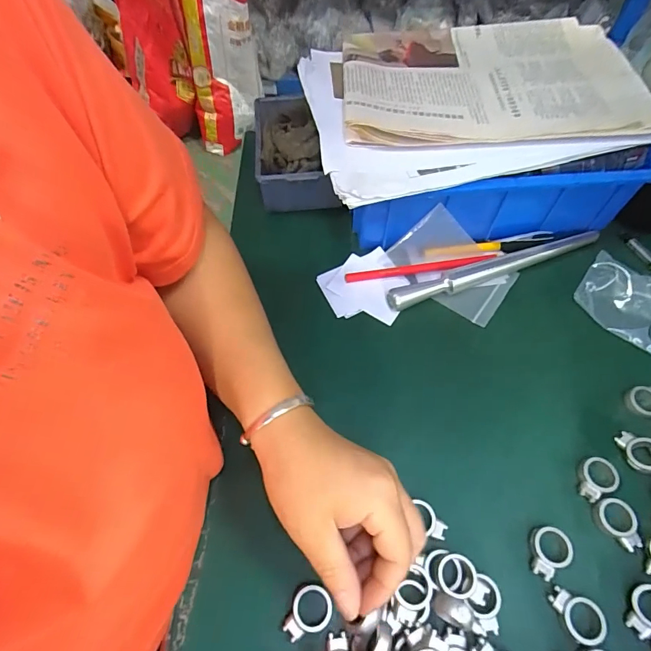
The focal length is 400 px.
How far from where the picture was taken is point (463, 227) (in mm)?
409

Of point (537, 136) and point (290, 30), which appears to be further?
point (290, 30)

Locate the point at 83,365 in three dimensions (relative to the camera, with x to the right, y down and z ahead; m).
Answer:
(-0.097, 0.016, 0.161)

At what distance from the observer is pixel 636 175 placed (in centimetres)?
36.3

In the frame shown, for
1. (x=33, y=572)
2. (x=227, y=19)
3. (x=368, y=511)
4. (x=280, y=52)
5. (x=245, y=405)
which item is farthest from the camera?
(x=280, y=52)

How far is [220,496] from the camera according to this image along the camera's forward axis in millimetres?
305

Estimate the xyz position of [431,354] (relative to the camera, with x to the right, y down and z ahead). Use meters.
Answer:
(0.097, 0.027, 0.369)

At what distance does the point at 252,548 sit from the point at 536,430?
9.50 inches

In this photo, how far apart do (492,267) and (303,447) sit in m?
0.273

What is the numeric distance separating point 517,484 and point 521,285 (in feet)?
0.639

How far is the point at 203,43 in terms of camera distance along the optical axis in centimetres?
158.2

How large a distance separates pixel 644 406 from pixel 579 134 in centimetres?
24.3

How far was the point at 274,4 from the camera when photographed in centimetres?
213.4

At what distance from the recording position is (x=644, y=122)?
34.8cm

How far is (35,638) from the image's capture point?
15.7 cm

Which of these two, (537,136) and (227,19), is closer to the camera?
(537,136)

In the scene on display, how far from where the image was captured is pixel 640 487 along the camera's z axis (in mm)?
305

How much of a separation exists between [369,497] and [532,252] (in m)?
0.315

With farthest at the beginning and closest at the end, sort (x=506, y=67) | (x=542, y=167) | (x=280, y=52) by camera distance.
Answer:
(x=280, y=52), (x=506, y=67), (x=542, y=167)

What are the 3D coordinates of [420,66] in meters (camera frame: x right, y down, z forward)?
(0.103, -0.280, 0.433)

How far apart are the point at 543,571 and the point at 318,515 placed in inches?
6.85

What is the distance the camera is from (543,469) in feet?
1.028

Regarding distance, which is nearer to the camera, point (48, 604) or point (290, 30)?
point (48, 604)
